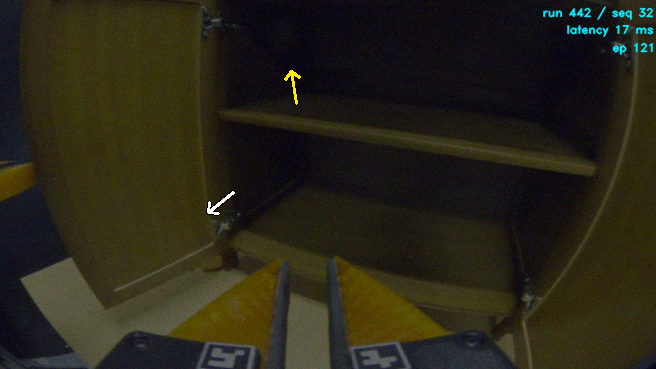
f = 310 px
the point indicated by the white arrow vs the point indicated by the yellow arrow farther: the point indicated by the yellow arrow
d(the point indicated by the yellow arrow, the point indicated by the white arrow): 32.2cm
